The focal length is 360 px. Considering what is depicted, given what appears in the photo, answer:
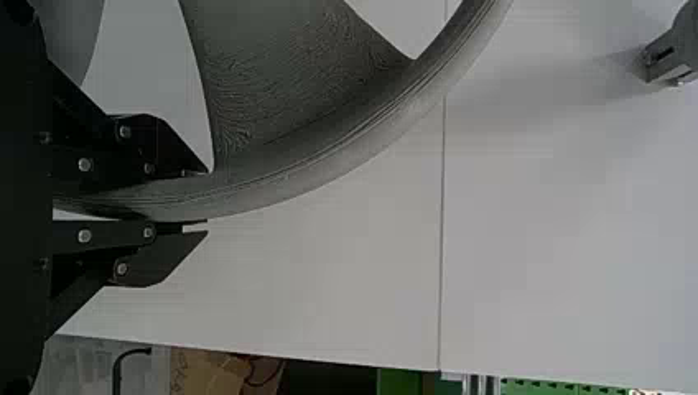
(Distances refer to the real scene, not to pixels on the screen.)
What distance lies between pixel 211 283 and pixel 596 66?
1.431 feet

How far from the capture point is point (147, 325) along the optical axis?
0.386 meters

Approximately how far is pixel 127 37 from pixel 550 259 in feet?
1.675

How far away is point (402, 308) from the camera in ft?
1.134

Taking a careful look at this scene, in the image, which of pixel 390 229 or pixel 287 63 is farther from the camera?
pixel 390 229

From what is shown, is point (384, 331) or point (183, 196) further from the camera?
point (384, 331)

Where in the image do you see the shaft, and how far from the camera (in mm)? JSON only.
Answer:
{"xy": [675, 50], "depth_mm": 281}

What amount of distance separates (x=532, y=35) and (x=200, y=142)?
355 millimetres

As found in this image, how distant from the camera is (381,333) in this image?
13.69 inches

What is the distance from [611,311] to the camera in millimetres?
318

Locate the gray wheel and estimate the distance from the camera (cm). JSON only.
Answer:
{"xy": [354, 155], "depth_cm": 11.2}

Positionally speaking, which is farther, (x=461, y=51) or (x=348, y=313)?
(x=348, y=313)

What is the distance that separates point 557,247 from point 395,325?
168 mm

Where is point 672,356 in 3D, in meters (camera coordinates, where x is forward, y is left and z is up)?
(0.309, -0.282, -0.137)

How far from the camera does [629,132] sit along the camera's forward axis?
1.054 feet

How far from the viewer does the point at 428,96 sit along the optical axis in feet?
0.357

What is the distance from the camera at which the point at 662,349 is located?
311mm

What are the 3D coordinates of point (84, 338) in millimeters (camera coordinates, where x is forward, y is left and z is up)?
(746, 565, -292)

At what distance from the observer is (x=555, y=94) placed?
1.089ft
